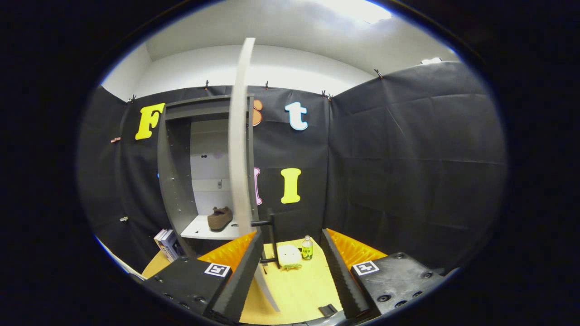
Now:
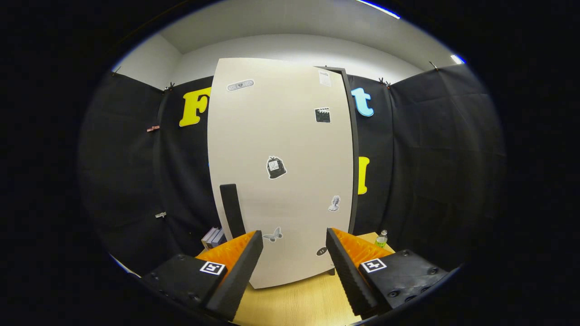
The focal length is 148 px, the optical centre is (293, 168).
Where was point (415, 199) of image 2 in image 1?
[350, 207]
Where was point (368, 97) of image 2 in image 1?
[304, 110]
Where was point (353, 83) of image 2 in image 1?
[291, 98]
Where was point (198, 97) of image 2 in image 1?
[151, 112]
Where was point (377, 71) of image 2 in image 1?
[324, 83]
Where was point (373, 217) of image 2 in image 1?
[312, 223]
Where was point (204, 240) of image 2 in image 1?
[155, 238]
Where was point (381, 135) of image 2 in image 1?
[314, 147]
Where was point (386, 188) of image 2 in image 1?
[321, 197]
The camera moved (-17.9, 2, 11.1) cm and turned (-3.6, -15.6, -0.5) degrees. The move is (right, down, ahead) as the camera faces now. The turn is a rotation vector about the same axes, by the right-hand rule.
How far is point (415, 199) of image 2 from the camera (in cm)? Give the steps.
Same point in image 1: (350, 207)
Lens distortion: too large to triangulate
Depth by eye ≈ 73.3 cm
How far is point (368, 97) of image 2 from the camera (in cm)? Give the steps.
Same point in image 1: (304, 110)
Lens distortion: too large to triangulate
Depth by eye ≈ 87.5 cm
